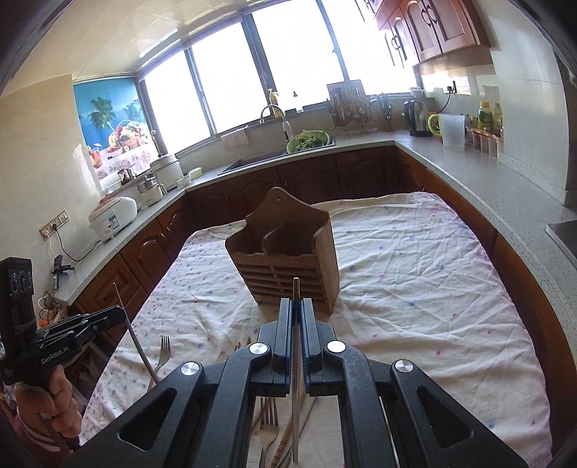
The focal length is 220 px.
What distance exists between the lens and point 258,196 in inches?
55.01

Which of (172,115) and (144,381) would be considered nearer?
(144,381)

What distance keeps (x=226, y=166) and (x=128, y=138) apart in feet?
3.77

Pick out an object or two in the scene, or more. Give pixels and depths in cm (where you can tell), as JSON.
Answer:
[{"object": "desk", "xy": [415, 269], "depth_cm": 34.6}, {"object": "slim metal utensil handle", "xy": [295, 288]}]

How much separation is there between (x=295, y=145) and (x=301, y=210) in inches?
50.99

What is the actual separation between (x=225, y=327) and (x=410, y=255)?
36.3 centimetres

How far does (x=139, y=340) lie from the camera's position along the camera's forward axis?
368 millimetres

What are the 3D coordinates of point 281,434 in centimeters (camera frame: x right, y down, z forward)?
(-1.4, 22.1, 19.1)

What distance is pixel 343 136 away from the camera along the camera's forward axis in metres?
1.42

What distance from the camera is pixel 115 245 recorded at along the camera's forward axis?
88.4 cm

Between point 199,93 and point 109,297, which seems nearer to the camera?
point 109,297

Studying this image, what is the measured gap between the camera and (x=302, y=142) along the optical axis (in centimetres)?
142.1

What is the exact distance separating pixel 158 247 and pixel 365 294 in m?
1.25

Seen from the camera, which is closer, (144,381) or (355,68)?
(144,381)

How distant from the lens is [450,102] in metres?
0.98

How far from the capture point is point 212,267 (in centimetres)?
53.8

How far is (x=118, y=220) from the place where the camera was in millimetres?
1047

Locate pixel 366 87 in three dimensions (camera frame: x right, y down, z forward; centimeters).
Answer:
(61.7, -133.1, 142.5)
